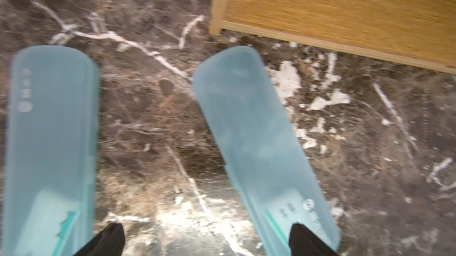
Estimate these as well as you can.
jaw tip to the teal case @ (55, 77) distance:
18.7 centimetres
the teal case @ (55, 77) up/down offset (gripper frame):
up 5.6 centimetres
